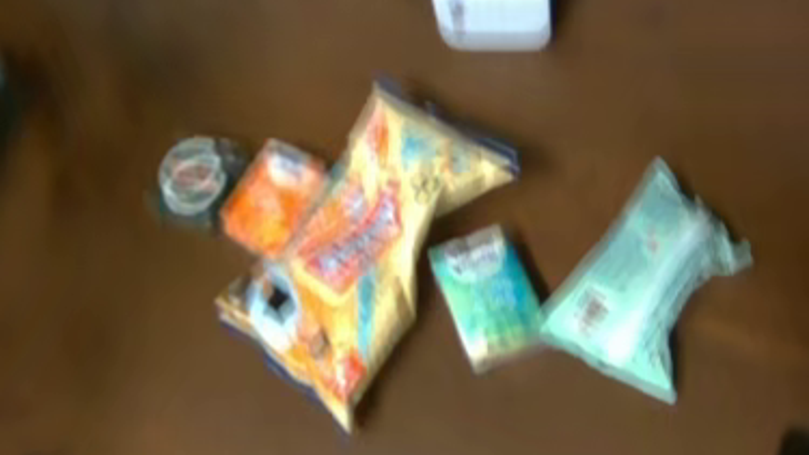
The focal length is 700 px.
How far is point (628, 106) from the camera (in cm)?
49.5
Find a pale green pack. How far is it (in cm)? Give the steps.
Location: (667, 249)
Edge pixels: (601, 369), (694, 201)
Size in pixels = sqrt((694 - 601)**2 + (369 - 201)**2) = 192 px
Real size ~ 11.5 cm
Depth = focal length * real size / size in pixels = 700 * 11.5 / 192 = 41.9 cm
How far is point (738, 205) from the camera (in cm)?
44.2
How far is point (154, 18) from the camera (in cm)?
68.5
